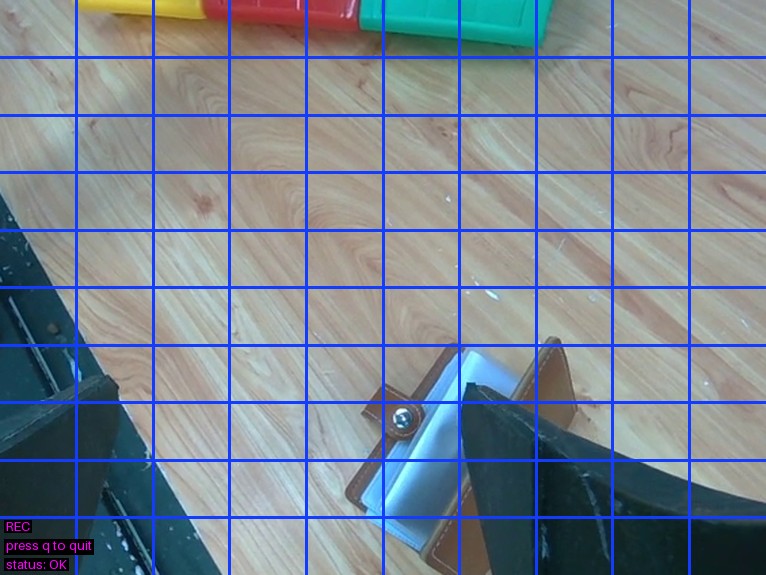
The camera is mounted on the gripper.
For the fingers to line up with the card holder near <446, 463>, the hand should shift 7.3 cm right.
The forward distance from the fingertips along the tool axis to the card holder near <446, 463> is 4.8 cm.
